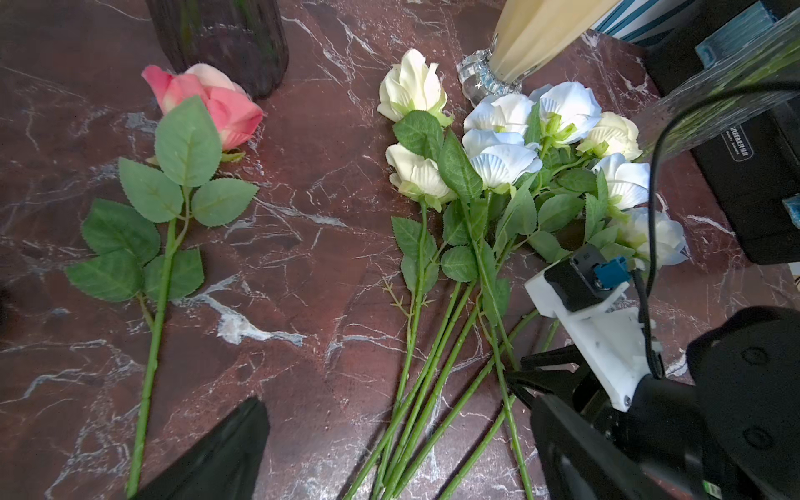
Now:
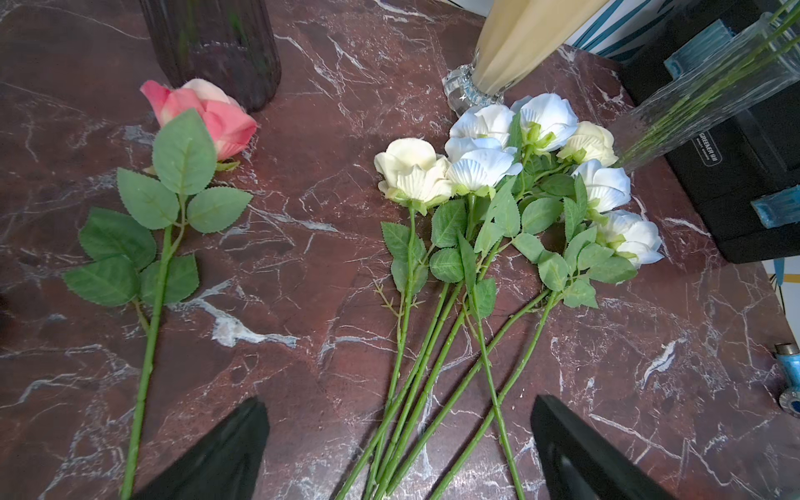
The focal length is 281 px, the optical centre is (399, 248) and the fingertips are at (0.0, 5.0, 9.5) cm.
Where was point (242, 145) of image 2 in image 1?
[248, 135]
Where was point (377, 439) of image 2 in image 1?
[385, 441]
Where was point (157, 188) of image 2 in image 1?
[160, 179]
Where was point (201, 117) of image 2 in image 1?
[204, 105]
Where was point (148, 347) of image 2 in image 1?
[152, 344]
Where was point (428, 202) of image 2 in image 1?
[441, 198]
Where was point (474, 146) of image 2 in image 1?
[496, 140]
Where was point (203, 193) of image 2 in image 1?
[208, 185]
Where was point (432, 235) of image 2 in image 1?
[444, 232]
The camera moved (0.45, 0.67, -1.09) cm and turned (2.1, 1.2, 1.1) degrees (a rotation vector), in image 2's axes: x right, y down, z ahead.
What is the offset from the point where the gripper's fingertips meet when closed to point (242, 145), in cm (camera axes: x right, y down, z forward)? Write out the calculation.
Same point in image 1: (248, 135)
Lens distortion: small
With the camera's turn undone = (248, 135) rotated by (-2.1, -1.2, -1.1) degrees = (240, 149)
Parallax in y = 149 - 145 = 4 px, too small to triangulate
Depth ≈ 25.6 cm
Right of the camera ≈ -14.4 cm
Down from the camera ≈ -8.8 cm
Offset = (right, down, depth) - fingertips = (-14.4, -8.8, 25.6) - (0.0, 5.0, 9.5) = (-14.4, -13.8, 16.1) cm
Would the fingertips close on that exact spot? no
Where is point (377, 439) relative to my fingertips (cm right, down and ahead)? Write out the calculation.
Same point in image 1: (385, 441)
Lens distortion: small
With the camera's turn undone = (385, 441) rotated by (-2.1, -1.2, -1.1) degrees = (383, 457)
Parallax in y = 457 - 439 = 18 px
Pixels from centre = 457 - 248 = 209 px
Depth = (focal length * move down - pixels from centre * move ahead) / parallax = (281 * 0.67 - 209 * (-1.09)) / 18 = (188.27 - (-227.81)) / 18 = 416.08 / 18 = 23.1 cm
Right of the camera ≈ -1.8 cm
Down from the camera ≈ 14.7 cm
Offset = (right, down, depth) - fingertips = (-1.8, 14.7, 23.1) - (0.0, 5.0, 9.5) = (-1.8, 9.7, 13.6) cm
Would the fingertips close on that exact spot? no
